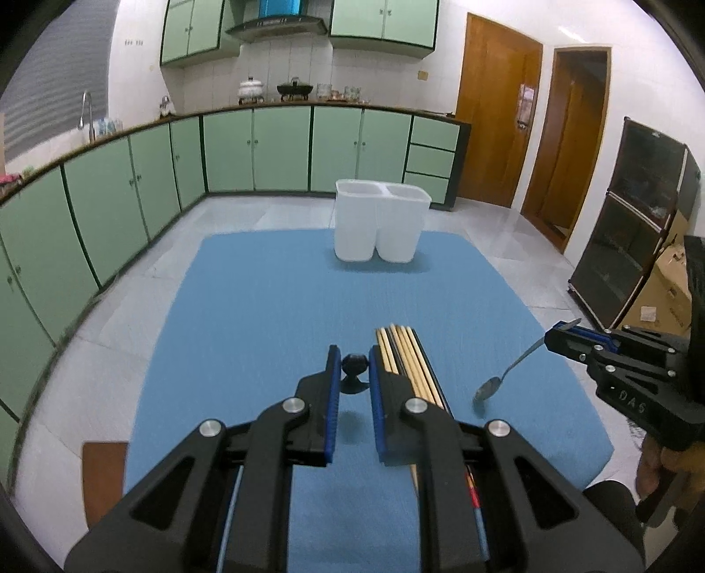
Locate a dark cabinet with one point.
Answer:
(639, 229)

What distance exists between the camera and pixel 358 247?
17.75 inches

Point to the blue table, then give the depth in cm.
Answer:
(265,309), 35.7 cm

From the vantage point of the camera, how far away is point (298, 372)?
286 mm

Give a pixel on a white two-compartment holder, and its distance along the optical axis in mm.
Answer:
(379, 225), 431 mm

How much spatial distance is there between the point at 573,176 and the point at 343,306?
3.34 meters

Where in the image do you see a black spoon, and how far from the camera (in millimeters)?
(355, 366), 133 millimeters

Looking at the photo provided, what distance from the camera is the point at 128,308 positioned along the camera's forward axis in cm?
96.2

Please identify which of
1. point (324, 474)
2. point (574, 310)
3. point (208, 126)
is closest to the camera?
point (324, 474)

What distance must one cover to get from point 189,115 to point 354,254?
2.06 meters

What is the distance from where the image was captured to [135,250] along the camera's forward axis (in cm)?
122.4

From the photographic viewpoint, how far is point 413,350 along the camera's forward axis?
31.9 centimetres

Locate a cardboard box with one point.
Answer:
[661, 291]

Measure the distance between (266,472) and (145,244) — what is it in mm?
1835

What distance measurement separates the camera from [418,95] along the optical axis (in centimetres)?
198.4

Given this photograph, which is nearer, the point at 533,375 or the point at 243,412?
the point at 243,412

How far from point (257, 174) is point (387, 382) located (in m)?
2.28

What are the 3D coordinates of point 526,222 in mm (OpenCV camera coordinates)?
(1777, -680, 2331)

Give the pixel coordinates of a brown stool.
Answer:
(104, 476)

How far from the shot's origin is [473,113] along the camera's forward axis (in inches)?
80.42

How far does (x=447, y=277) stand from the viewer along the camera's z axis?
18.07 inches

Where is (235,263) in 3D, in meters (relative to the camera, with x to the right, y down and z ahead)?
(-0.205, -0.043, 0.434)

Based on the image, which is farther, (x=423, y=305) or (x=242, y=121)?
(x=242, y=121)
